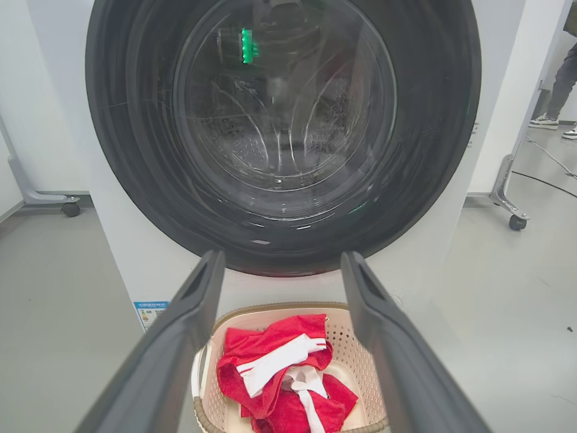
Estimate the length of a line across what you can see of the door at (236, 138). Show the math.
Physical size ≈ 44.9 cm
Edges: (98, 138), (469, 138)
Size in pixels = 469 - 98 = 371 px
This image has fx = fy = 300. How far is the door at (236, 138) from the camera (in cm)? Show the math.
Depth = focal length * physical size / size in pixels = 300 * 44.9 / 371 = 36.3 cm
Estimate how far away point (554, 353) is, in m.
0.58
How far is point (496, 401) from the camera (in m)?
0.49
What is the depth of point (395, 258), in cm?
49.9
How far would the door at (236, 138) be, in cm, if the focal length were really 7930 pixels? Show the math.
Depth = focal length * physical size / size in pixels = 7930 * 44.9 / 371 = 959.7 cm
